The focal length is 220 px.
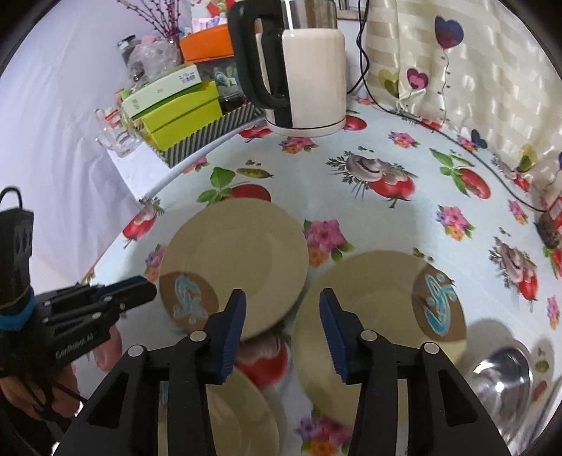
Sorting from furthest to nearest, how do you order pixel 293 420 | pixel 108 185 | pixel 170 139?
pixel 108 185 → pixel 170 139 → pixel 293 420

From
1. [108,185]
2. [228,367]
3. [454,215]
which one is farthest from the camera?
[108,185]

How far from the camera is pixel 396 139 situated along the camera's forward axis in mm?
298

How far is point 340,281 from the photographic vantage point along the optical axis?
0.170m

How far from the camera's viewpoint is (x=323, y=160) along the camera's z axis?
280 millimetres

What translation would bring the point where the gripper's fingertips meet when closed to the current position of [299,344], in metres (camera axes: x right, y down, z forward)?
(0.013, 0.042, 0.017)

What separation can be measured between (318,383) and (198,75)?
447mm

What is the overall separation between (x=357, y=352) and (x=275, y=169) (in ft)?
0.834

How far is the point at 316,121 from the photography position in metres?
0.297

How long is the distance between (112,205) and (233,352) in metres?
1.136

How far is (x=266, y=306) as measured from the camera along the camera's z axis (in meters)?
0.170

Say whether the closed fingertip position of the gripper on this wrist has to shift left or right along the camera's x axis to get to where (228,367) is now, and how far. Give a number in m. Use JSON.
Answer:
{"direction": "left", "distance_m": 0.020}

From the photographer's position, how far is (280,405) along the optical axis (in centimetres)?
13.5

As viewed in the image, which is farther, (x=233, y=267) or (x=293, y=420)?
(x=233, y=267)

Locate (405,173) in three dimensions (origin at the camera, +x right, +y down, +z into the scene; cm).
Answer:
(17.0, -8.8, 24.9)

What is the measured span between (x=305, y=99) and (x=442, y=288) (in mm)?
295

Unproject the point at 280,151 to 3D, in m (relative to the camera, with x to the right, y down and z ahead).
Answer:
(0.000, -0.130, 0.303)

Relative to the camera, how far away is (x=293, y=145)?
0.310 m

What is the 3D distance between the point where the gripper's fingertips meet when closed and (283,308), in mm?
38

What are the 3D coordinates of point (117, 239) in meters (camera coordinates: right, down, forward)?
(-0.248, 0.001, 0.260)

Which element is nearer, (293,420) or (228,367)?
(228,367)

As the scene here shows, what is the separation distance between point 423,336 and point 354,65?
484 mm

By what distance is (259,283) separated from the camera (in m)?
0.187

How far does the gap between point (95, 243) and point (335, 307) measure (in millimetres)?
1248

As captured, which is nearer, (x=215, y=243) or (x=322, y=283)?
(x=322, y=283)

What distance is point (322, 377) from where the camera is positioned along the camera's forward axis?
133 mm

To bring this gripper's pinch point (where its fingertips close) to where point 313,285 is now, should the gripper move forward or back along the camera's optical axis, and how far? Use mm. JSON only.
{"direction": "forward", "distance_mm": 40}
